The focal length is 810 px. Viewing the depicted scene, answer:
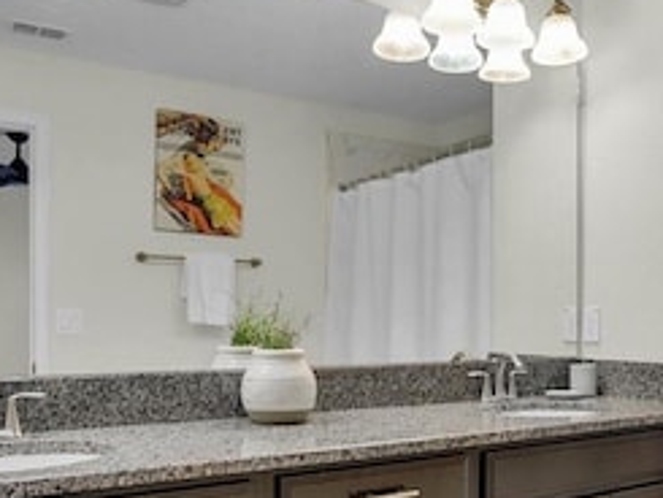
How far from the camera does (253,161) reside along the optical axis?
7.37ft

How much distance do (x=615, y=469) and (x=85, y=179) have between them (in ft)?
5.10

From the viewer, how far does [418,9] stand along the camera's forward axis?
251 centimetres

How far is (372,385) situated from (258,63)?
950mm

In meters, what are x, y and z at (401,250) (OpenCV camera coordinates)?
(0.22, 0.01, 2.48)

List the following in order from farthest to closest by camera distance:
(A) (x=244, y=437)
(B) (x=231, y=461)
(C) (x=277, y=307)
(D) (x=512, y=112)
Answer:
(D) (x=512, y=112), (C) (x=277, y=307), (A) (x=244, y=437), (B) (x=231, y=461)

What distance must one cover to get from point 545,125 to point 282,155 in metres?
1.01

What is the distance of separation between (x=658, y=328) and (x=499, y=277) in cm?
55

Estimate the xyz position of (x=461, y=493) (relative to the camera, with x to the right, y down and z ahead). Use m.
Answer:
(0.31, 0.57, 1.82)

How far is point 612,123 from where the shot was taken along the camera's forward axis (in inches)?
104

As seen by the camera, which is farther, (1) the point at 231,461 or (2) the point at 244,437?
(2) the point at 244,437

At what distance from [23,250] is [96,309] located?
0.68 ft

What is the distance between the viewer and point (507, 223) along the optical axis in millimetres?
2724

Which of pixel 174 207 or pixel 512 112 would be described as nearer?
pixel 174 207

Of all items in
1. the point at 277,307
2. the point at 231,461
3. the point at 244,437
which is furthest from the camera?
the point at 277,307

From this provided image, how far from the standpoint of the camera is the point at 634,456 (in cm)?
213

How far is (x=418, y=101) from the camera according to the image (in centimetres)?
255

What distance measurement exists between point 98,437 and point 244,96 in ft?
3.13

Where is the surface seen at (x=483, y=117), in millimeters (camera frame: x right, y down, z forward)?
(513, -433, 2684)

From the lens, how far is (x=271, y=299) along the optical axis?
2.23 metres

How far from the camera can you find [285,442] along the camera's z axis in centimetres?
173

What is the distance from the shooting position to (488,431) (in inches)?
73.0

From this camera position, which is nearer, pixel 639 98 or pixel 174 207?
pixel 174 207
